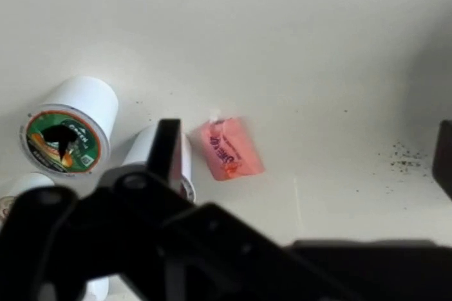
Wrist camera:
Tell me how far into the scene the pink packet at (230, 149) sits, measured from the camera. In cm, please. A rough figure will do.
29
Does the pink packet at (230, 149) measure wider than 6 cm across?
no
